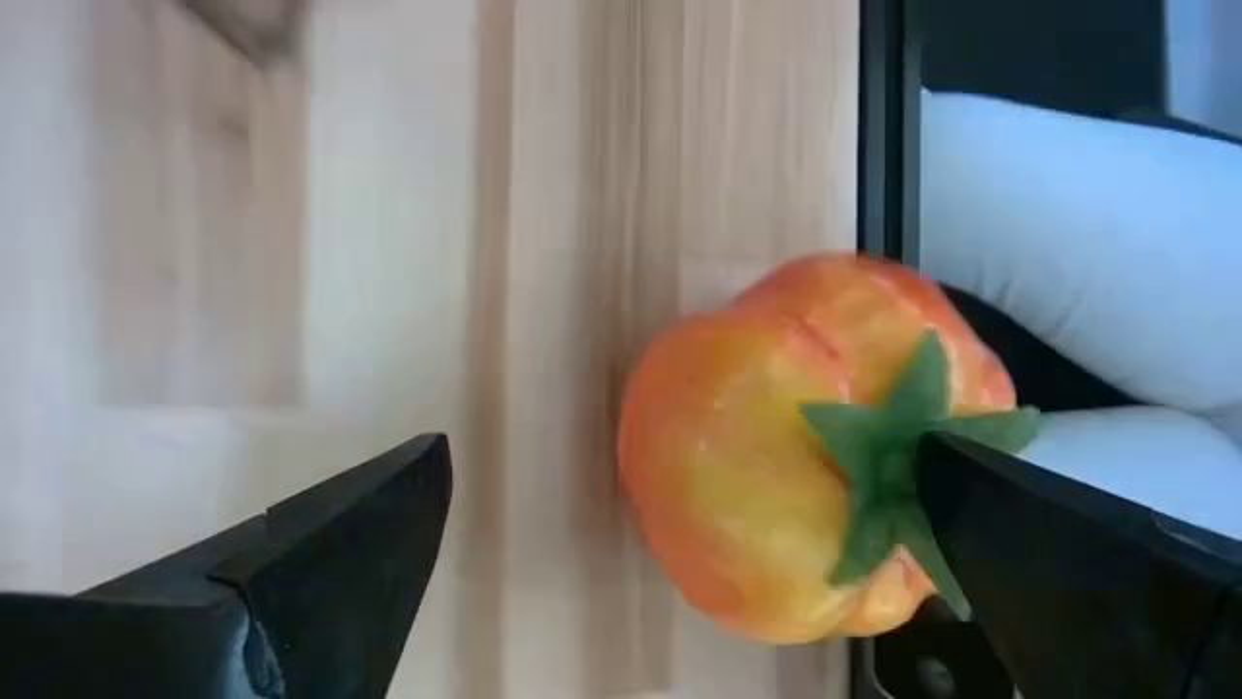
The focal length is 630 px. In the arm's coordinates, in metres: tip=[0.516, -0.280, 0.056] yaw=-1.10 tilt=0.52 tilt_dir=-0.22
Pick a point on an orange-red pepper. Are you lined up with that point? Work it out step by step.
Orange-red pepper: at (779, 476)
Where the gripper would land: (605, 442)
Gap right in the picture ≈ 0.014 m
Gap up in the picture ≈ -0.001 m
Picture right, in the arm's axes = (cos(yaw), sin(yaw)) = (cos(-1.10), sin(-1.10)) = (0.454, -0.891)
Picture up, in the arm's axes = (-sin(yaw), cos(yaw)) = (0.891, 0.454)
Move = gap right × picture right + gap up × picture up = 0.014 × (0.454, -0.891) + (-0.001) × (0.891, 0.454) = (0.005, -0.013) m
New position = tip + move = (0.516, -0.280) + (0.005, -0.013) = (0.521, -0.293) m
Distance to move = √(0.005² + (-0.013)²) = 0.014 m
Lined up (within 0.02 m)? 0.014 < 0.02, so yes
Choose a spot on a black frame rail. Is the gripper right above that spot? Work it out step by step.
Black frame rail: at (883, 117)
Where the gripper would land: (605, 442)
Gap right in the picture ≈ 0.079 m
Gap up in the picture ≈ 0.088 m
Picture right, in the arm's axes = (cos(yaw), sin(yaw)) = (cos(-1.10), sin(-1.10)) = (0.454, -0.891)
Picture up, in the arm's axes = (-sin(yaw), cos(yaw)) = (0.891, 0.454)
Move = gap right × picture right + gap up × picture up = 0.079 × (0.454, -0.891) + 0.088 × (0.891, 0.454) = (0.114, -0.030) m
New position = tip + move = (0.516, -0.280) + (0.114, -0.030) = (0.630, -0.310) m
Distance to move = √(0.114² + (-0.030)²) = 0.118 m
Lined up (within 0.02 m)? 0.118 ≥ 0.02, so no
